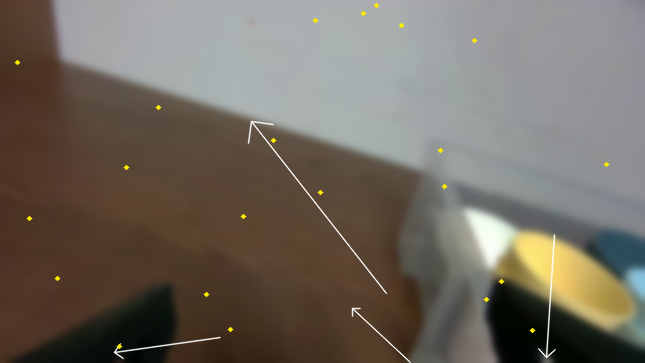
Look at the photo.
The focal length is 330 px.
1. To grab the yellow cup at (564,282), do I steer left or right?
Right.
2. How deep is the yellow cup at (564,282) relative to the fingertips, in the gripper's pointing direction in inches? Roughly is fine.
4 inches.
